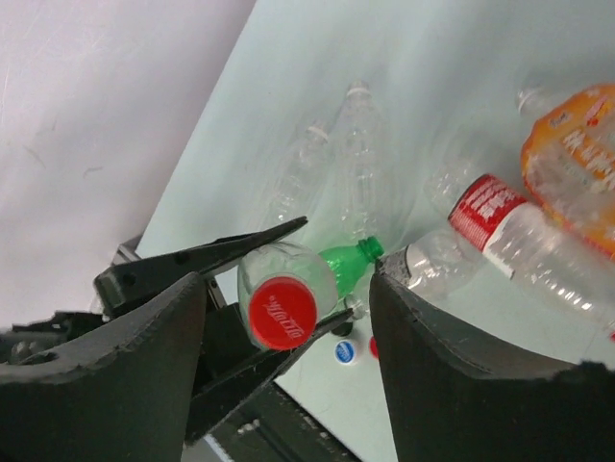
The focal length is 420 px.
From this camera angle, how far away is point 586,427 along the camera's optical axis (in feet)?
0.148

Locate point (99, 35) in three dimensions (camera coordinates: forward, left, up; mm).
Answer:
(626, 325, 305)

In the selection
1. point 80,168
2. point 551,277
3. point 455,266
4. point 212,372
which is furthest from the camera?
point 80,168

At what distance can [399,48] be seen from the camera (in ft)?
1.846

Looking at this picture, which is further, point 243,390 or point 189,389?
point 243,390

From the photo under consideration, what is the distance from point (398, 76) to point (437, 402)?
53.8 centimetres

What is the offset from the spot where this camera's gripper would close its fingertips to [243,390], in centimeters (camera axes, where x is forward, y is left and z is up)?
(8.2, 2.8, -7.2)

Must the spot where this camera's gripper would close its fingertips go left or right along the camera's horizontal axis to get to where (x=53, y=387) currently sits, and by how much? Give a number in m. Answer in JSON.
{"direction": "left", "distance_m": 0.027}

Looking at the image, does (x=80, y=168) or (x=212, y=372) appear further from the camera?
(x=80, y=168)

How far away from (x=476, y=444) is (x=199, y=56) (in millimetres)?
815

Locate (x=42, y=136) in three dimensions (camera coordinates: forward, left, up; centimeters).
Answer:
(62.6, 41.6, 14.9)

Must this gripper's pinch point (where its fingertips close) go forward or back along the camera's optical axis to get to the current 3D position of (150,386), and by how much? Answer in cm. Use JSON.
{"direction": "back", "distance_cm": 5.9}

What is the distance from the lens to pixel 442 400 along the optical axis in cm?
7.7

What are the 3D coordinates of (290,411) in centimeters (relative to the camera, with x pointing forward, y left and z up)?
(52.1, 2.2, -22.8)

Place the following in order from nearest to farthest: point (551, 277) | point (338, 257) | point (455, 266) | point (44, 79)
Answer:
point (551, 277) < point (455, 266) < point (338, 257) < point (44, 79)

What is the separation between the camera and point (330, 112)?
600mm

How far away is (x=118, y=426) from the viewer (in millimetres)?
74

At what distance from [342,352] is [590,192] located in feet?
0.969

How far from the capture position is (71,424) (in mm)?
59

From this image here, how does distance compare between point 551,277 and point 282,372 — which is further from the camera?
point 551,277

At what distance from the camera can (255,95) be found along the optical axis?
2.277 ft

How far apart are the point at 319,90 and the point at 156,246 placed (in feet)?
1.311

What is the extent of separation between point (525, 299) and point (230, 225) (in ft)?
1.377

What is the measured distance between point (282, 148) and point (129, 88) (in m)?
0.299

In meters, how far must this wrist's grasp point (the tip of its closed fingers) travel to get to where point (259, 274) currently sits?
0.076

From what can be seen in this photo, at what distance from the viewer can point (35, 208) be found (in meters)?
0.660

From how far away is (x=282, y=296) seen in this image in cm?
17.7
